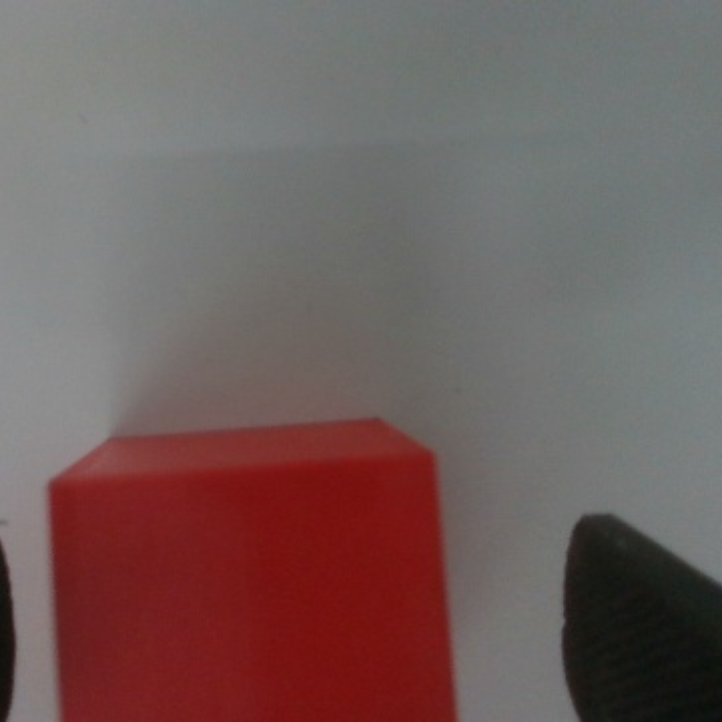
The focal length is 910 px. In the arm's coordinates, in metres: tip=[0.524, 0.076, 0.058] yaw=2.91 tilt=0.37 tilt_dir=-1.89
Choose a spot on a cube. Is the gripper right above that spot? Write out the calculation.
Cube: pixel (245, 582)
Spot straight below the gripper: (291, 578)
Offset right in the image ≈ -0.006 m
Offset up in the image ≈ 0.001 m
Image right, in the arm's axes = (cos(yaw), sin(yaw)) = (cos(2.91), sin(2.91)) = (-0.973, 0.230)
Image up, in the arm's axes = (-sin(yaw), cos(yaw)) = (-0.230, -0.973)
Move = offset right × image right + offset up × image up = -0.006 × (-0.973, 0.230) + 0.001 × (-0.230, -0.973) = (0.006, -0.002) m
New position = tip + move = (0.524, 0.076) + (0.006, -0.002) = (0.530, 0.074) m
Distance to move = √(0.006² + (-0.002)²) = 0.006 m
Lined up (within 0.02 m)? 0.006 < 0.02, so yes
